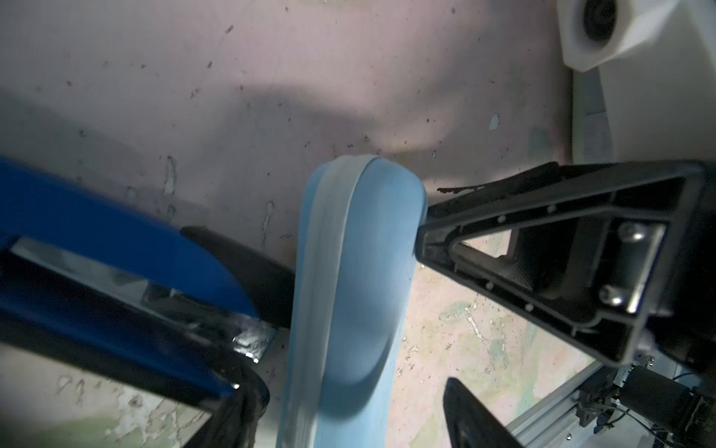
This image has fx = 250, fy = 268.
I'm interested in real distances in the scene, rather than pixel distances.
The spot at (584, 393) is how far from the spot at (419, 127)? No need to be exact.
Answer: 44 cm
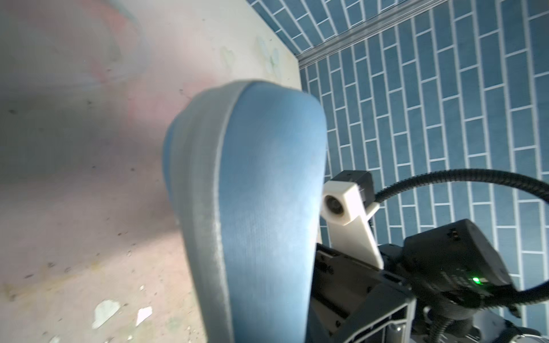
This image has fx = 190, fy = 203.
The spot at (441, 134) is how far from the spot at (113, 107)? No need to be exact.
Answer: 74 cm
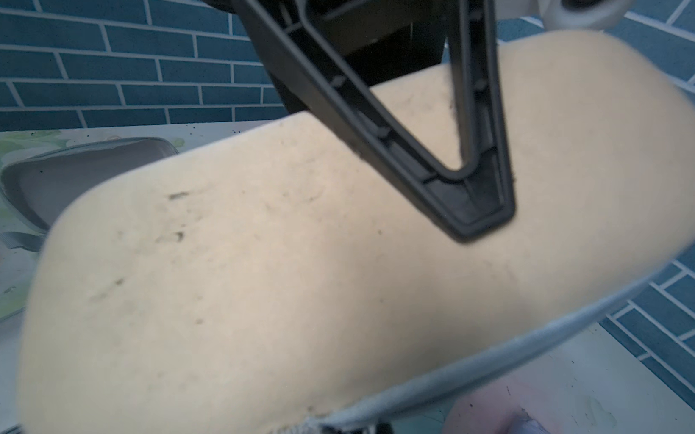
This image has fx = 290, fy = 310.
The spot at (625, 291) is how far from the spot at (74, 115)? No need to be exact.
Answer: 71 cm
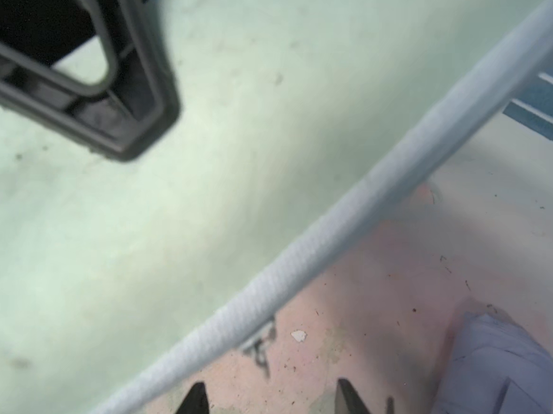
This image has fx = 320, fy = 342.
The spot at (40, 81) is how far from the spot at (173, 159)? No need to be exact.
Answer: 4 cm
